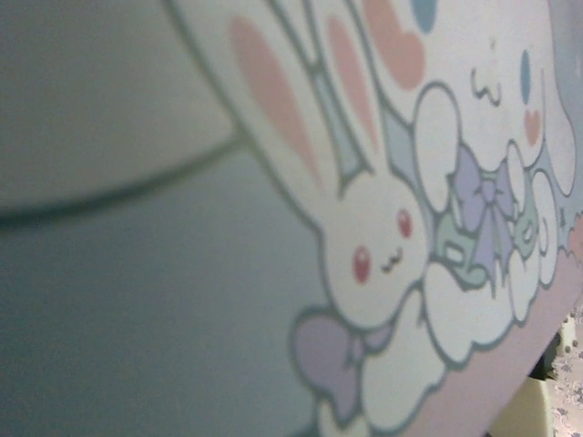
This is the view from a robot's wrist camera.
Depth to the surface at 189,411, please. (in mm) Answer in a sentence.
From the viewpoint of this photo, the surface at 189,411 is 34 millimetres away.
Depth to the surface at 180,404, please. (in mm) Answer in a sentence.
From the viewpoint of this photo, the surface at 180,404 is 33 millimetres away.
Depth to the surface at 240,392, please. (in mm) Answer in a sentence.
From the viewpoint of this photo, the surface at 240,392 is 37 millimetres away.
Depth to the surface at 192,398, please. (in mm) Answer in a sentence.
From the viewpoint of this photo, the surface at 192,398 is 34 millimetres away.
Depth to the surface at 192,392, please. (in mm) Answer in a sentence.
From the viewpoint of this photo, the surface at 192,392 is 34 millimetres away.
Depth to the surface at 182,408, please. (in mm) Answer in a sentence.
From the viewpoint of this photo, the surface at 182,408 is 33 millimetres away.
